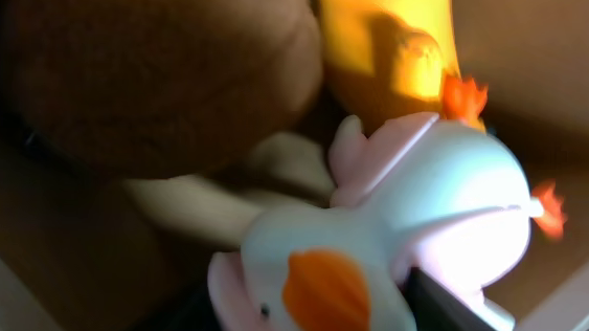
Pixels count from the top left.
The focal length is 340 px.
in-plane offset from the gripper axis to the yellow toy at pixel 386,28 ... 1.1 in to the right / 2.5 in up.
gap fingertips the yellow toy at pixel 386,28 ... 3.4 in.
